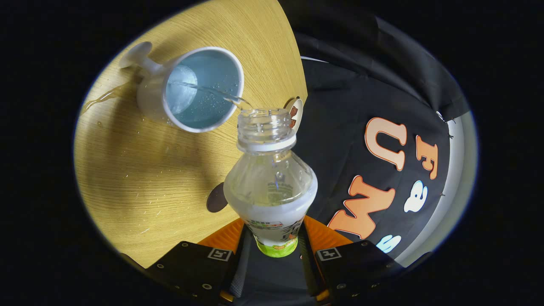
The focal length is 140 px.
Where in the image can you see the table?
(140, 179)

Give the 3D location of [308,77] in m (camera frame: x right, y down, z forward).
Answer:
(0.227, -0.653, 0.805)

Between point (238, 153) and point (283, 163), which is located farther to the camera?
point (238, 153)

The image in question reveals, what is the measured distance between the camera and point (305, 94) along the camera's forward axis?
0.76 metres

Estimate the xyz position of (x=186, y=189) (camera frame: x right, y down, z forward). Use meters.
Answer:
(-0.194, 0.078, 0.251)

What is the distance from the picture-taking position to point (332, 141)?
27.50 inches

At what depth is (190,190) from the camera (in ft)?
0.86

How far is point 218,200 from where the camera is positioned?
369 millimetres

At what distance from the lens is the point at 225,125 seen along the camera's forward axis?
1.009 ft

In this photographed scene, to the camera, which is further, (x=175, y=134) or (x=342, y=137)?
(x=342, y=137)

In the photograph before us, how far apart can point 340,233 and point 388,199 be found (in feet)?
1.10

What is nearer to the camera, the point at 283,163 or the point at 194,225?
the point at 283,163

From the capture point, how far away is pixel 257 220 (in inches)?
3.09

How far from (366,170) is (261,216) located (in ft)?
2.36

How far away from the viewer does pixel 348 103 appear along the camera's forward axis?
720 mm

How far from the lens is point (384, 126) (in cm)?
63.1

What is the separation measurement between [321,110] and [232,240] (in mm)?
838

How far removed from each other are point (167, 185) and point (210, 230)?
262 mm
